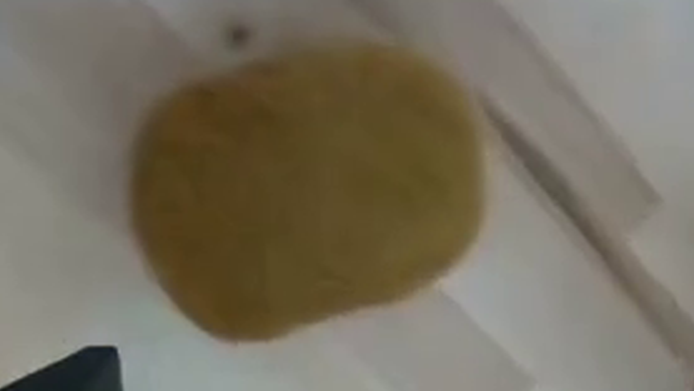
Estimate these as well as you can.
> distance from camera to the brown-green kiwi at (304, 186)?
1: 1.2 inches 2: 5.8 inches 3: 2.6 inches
2: 5.8 inches
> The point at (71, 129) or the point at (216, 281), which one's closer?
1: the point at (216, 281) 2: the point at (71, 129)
1: the point at (216, 281)
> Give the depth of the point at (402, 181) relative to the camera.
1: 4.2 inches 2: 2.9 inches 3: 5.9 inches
3: 5.9 inches
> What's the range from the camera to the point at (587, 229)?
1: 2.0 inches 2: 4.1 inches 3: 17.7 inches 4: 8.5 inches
4: 8.5 inches
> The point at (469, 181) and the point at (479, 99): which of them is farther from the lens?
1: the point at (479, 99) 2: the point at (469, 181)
1: the point at (479, 99)
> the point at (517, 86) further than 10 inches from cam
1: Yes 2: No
2: No
